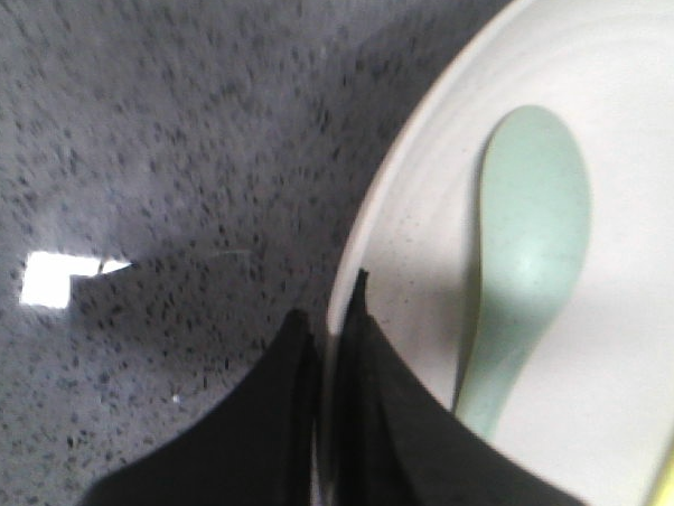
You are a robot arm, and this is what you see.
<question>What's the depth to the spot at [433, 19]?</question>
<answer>17.0 cm</answer>
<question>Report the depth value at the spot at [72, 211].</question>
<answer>15.8 cm</answer>
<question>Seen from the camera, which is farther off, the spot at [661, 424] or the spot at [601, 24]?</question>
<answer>The spot at [661, 424]</answer>
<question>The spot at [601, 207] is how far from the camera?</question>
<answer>18.6 cm</answer>
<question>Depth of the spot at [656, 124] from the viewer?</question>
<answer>18.3 cm</answer>
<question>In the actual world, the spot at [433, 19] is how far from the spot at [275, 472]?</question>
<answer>14.9 cm</answer>
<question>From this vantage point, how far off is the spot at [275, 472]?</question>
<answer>6.3 cm</answer>
